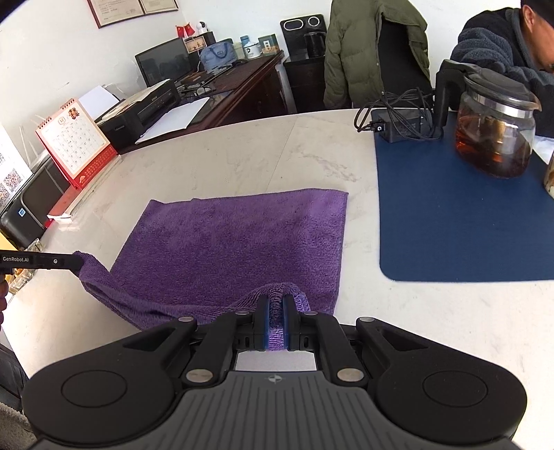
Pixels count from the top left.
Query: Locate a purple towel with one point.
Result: x=235, y=242
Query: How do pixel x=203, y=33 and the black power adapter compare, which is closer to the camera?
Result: the black power adapter
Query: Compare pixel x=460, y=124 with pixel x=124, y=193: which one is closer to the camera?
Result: pixel x=460, y=124
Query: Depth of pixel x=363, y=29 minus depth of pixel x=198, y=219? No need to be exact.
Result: 222mm
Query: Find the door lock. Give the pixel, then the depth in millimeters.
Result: I don't see the door lock anywhere in the frame.
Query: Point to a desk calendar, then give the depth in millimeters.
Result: x=74, y=142, 543mm
